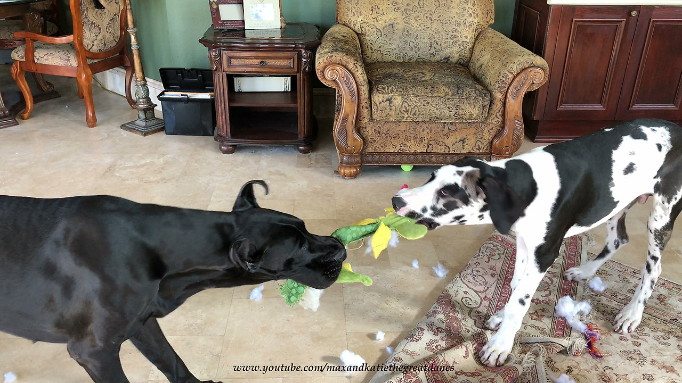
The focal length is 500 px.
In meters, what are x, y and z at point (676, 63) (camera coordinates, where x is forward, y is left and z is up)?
(3.60, -2.40, 0.92)

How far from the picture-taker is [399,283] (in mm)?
2270

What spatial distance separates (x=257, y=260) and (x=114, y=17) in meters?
3.56

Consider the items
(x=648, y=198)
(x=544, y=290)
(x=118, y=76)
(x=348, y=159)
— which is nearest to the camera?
(x=648, y=198)

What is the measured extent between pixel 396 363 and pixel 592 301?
38.0 inches

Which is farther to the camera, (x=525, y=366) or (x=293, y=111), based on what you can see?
(x=293, y=111)

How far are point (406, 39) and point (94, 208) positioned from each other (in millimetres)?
2733

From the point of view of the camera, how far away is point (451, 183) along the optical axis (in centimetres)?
156

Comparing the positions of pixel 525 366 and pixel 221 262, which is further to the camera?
pixel 525 366

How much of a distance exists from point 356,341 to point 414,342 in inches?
8.8

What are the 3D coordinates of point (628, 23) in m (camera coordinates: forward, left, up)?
(3.46, -1.98, 1.16)

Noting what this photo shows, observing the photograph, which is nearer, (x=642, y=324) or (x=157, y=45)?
(x=642, y=324)

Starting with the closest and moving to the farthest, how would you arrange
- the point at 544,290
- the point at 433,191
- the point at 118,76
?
the point at 433,191 → the point at 544,290 → the point at 118,76

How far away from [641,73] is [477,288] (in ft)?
8.08

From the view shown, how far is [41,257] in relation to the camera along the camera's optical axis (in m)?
1.25

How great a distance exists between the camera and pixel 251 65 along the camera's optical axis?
11.0 feet

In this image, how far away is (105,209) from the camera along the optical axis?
1302mm

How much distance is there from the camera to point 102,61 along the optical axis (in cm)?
405

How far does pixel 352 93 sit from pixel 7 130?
282 cm

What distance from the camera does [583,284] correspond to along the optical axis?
2.25 meters

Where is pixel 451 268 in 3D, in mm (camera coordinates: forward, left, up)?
(2375, -522, -364)

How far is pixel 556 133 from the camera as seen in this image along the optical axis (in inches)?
151

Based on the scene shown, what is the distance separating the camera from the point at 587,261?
7.63ft
